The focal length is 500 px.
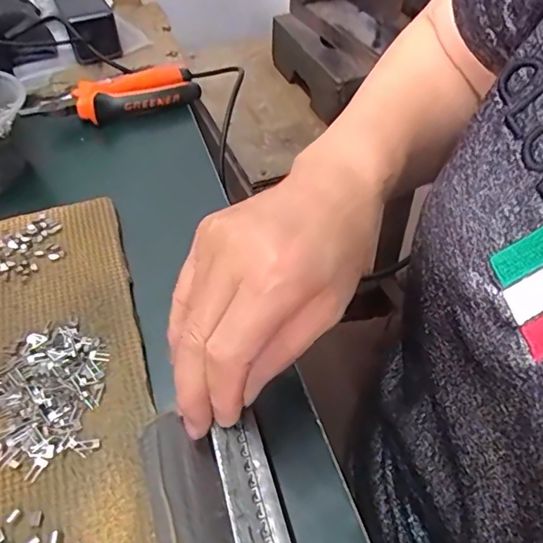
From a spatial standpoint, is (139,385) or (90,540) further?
(139,385)

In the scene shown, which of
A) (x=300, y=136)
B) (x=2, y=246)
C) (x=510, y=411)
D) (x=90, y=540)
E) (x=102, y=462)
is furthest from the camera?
(x=300, y=136)

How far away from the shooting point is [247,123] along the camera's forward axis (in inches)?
20.25

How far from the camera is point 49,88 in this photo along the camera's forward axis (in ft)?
1.722

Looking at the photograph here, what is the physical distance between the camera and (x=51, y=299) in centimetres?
32.1

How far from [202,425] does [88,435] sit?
67 mm

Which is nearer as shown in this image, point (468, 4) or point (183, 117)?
point (468, 4)

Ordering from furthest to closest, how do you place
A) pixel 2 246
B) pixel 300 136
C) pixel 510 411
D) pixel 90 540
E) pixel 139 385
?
pixel 300 136 > pixel 2 246 > pixel 139 385 > pixel 90 540 > pixel 510 411

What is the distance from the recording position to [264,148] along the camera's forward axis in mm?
486

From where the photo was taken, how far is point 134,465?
0.800ft

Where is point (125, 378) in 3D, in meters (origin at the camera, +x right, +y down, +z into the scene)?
(-0.082, 0.060, 0.278)

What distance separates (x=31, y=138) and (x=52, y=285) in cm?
20.1

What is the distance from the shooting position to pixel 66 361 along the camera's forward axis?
0.281 m

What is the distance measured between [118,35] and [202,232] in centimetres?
42.4

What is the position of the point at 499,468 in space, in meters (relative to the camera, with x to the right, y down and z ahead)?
(0.084, 0.073, 0.183)

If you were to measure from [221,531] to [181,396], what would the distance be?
6.3 cm

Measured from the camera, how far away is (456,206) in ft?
0.671

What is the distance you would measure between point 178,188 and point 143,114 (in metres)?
0.092

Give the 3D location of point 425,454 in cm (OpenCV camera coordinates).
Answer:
(7.5, 8.9, 23.9)

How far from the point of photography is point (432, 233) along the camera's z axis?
8.45 inches

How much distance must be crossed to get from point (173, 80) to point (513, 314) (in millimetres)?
445

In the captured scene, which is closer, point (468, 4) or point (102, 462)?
point (102, 462)

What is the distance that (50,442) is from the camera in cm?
24.9
